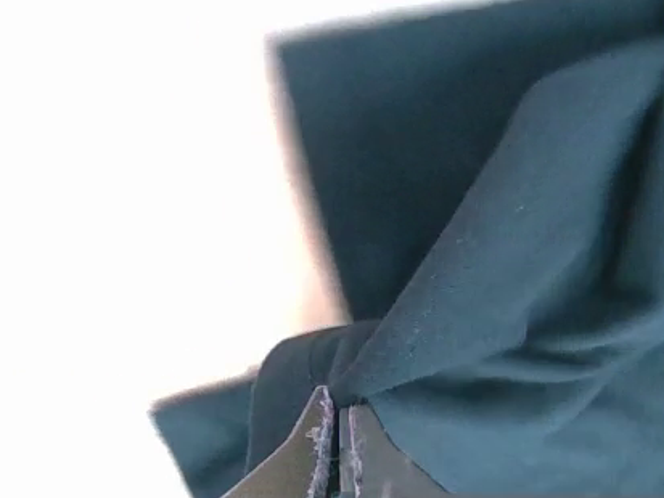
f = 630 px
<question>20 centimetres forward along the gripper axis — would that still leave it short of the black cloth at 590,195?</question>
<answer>no</answer>
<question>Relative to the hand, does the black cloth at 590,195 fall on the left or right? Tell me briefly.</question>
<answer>To bring the tool in line with the black cloth at 590,195, nudge it right.</answer>
